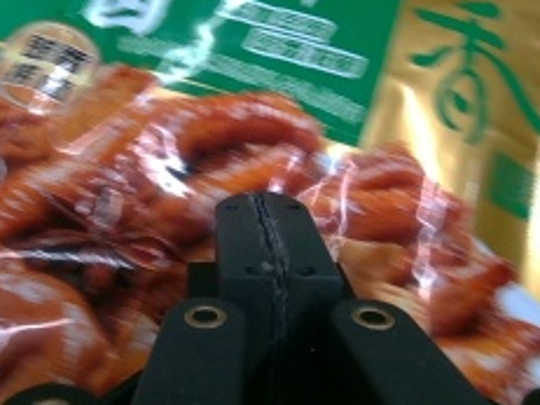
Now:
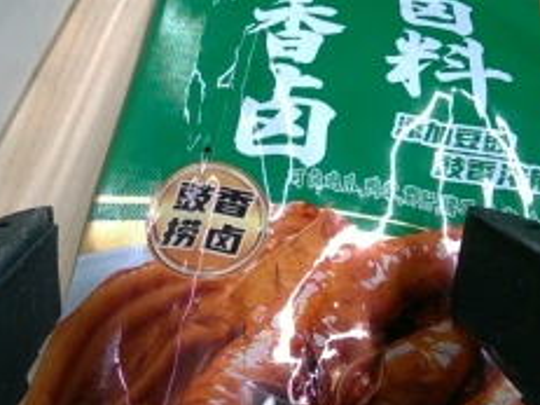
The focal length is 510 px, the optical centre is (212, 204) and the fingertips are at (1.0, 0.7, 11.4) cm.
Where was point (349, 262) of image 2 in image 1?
[152, 114]
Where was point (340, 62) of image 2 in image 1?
out of view
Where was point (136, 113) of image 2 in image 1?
out of view
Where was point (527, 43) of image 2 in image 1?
out of view
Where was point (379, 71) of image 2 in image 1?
out of view
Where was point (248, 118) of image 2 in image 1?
out of view
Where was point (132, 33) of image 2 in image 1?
out of view
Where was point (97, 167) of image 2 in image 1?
out of view
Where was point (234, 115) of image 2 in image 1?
out of view
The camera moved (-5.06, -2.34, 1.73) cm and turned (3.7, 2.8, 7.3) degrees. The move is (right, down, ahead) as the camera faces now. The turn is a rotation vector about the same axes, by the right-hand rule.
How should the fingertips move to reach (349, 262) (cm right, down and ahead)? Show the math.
In image 1: (152, 114)
Lens distortion: small
Without the rotation = (152, 114) rotated by (-3.7, -2.8, -7.3) degrees = (118, 157)
Shift in x = 118 - 349 = -231 px
Pixels from centre = 118 - 212 = -94 px
Depth = (focal length × move right - pixels from centre × move ahead) / shift = (510 × (-5.06) - (-94) × 1.73) / (-231) = (-2580.6 - (-162.62)) / (-231) = -2417.98 / (-231) = 10.5 cm
Right of the camera = (x - centre x) × depth / focal length = (349 - 212) × 10.5 / 510 = 2.8 cm
Down from the camera = (y - centre y) × depth / focal length = (262 - 204) × 10.5 / 510 = 1.2 cm
Offset = (right, down, depth) - fingertips = (2.8, 1.2, 10.5) - (1.0, 0.7, 11.4) = (1.8, 0.5, -0.9) cm
Would closing now pinch that exact spot? yes
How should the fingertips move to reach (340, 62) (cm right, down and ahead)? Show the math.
In image 1: out of view, so can't triangulate
Depth by eye ≈ 12.5 cm
Right of the camera = (x - centre x) × depth / focal length = (340 - 212) × 12.5 / 510 = 3.1 cm
Down from the camera = (y - centre y) × depth / focal length = (62 - 204) × 12.5 / 510 = -3.5 cm
Offset = (right, down, depth) - fingertips = (3.1, -3.5, 12.5) - (1.0, 0.7, 11.4) = (2.1, -4.2, 1.1) cm
Would closing now pinch that exact spot? no
